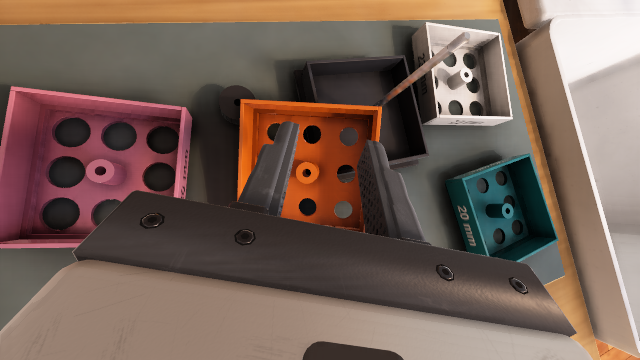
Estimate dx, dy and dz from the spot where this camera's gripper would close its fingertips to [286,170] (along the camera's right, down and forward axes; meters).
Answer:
(-0.020, 0.016, -0.046)

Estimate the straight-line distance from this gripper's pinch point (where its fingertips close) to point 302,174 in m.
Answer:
0.07

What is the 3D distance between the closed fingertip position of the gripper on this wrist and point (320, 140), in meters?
0.08

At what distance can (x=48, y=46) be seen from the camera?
0.21 meters

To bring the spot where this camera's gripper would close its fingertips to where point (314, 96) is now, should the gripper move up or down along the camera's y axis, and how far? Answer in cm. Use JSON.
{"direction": "up", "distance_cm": 5.9}

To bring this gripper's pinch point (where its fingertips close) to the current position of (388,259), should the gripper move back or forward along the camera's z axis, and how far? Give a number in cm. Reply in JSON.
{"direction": "back", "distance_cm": 8.8}

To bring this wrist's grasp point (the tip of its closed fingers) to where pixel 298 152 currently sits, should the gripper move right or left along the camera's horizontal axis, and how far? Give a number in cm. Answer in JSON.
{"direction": "left", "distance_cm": 2.5}

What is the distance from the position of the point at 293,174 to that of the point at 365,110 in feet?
0.28

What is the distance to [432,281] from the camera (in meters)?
0.06

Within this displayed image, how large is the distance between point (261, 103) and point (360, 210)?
0.413 feet

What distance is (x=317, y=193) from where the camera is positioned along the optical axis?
235 mm

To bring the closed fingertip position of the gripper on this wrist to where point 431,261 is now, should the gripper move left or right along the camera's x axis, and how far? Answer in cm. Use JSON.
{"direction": "right", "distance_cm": 2.3}

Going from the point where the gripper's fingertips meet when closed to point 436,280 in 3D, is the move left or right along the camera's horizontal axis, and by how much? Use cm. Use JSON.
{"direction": "right", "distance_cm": 2.3}

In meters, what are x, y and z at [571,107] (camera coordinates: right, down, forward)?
(0.341, -0.098, 0.345)

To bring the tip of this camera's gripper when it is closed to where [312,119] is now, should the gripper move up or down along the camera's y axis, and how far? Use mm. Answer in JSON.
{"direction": "up", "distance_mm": 34}

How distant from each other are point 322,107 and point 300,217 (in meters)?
0.10

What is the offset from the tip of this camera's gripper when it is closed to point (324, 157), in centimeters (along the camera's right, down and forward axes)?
(-0.2, 0.0, 8.0)

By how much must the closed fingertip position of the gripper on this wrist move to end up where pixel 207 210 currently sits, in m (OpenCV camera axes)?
(-0.034, 0.028, -0.088)

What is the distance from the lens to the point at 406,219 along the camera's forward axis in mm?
97

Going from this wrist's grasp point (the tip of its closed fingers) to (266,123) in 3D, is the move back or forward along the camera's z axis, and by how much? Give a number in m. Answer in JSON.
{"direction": "forward", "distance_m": 0.080}
